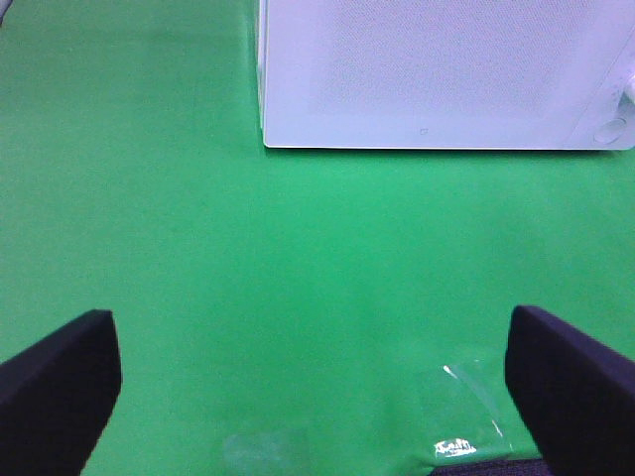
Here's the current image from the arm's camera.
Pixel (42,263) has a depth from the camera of 429 mm.
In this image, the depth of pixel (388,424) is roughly 361 mm.
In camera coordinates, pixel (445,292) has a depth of 441 mm.
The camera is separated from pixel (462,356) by 402 mm.
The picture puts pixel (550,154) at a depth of 580 mm.
